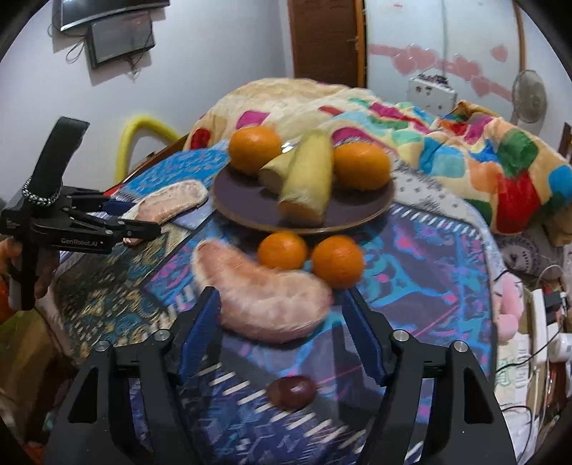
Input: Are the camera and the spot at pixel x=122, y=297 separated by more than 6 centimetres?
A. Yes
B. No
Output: A
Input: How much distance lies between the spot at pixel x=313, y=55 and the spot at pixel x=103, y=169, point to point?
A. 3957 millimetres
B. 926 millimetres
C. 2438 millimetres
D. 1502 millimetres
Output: C
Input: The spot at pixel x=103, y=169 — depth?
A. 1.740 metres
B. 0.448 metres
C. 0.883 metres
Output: C
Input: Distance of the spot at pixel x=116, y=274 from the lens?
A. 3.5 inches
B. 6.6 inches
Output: B
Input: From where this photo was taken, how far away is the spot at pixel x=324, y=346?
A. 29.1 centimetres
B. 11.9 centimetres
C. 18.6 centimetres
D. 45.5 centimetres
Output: B
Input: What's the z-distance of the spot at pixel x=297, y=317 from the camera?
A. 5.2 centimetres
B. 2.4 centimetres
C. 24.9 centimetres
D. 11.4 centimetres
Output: D
